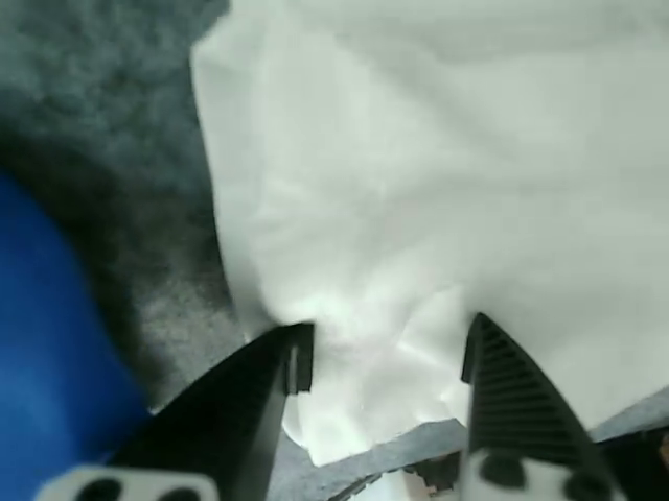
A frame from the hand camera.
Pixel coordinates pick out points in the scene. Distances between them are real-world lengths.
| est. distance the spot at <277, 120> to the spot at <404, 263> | 4.7 cm |
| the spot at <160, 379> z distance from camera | 12.2 cm |
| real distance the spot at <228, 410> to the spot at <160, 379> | 3.8 cm |
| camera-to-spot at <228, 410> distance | 9.3 cm |
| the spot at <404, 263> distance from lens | 10.5 cm |
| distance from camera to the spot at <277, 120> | 7.2 cm |
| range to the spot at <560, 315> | 13.8 cm |
